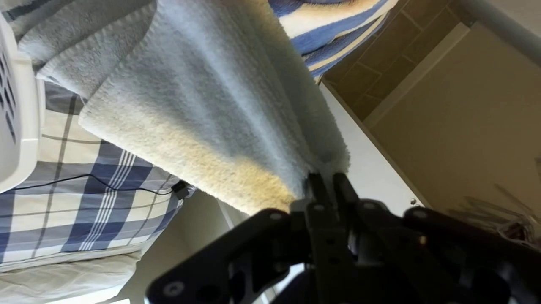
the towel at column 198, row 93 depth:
0.18 meters.
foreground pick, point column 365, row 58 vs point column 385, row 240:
Point column 385, row 240.
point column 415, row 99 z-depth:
1.82 meters.
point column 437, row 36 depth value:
1.65 meters.
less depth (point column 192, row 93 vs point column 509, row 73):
Point column 192, row 93.
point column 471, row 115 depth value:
1.62 meters.
